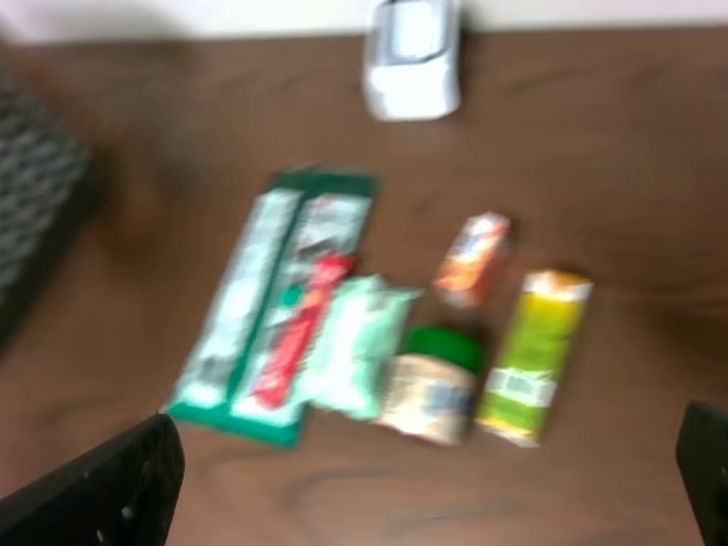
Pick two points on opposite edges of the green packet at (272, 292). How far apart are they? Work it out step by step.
Real size ≈ 29.5 cm
Opposite edges: (229, 431), (311, 169)
Apparent size = sqrt((311 - 229)^2 + (431 - 169)^2) = 275 px
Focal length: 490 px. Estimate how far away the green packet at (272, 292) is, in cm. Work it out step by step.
Depth = focal length * real size / apparent size = 490 * 29.5 / 275 = 52.6 cm
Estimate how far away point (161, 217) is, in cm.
60.5
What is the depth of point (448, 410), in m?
0.371
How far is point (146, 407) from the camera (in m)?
0.497
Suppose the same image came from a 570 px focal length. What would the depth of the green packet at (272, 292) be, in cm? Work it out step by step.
Depth = focal length * real size / apparent size = 570 * 29.5 / 275 = 61.1 cm
